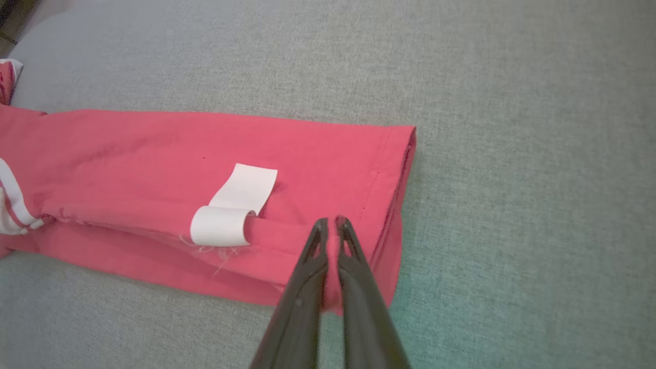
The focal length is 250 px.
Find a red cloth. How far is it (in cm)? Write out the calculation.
Position in the image: (117, 172)
Edges: (196, 292), (208, 113)
Apparent size = √((208 - 196)² + (292 - 113)²) = 179 px
True size ≈ 12.9 cm
Depth = focal length × true size / apparent size = 250 × 12.9 / 179 = 18.0 cm
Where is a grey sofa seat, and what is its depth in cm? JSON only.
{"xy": [518, 77], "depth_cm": 15.5}
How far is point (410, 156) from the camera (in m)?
0.15
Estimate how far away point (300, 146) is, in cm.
16.3
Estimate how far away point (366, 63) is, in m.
0.18
